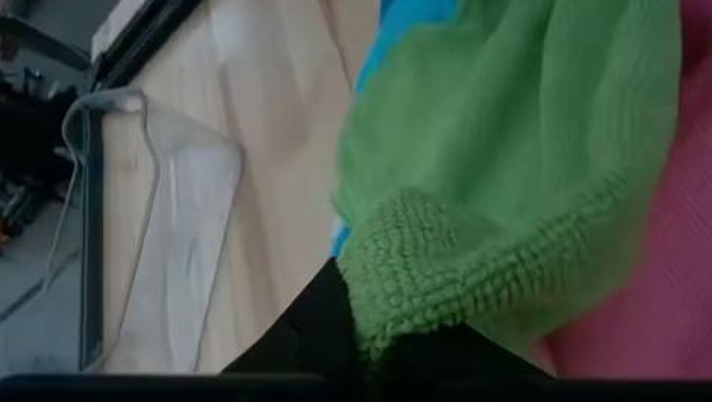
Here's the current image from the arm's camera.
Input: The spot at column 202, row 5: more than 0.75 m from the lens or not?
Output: no
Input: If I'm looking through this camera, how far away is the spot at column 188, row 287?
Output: 0.446 m
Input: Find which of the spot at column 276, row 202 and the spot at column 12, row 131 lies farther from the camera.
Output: the spot at column 12, row 131
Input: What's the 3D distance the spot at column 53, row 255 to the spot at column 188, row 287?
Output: 2.920 m
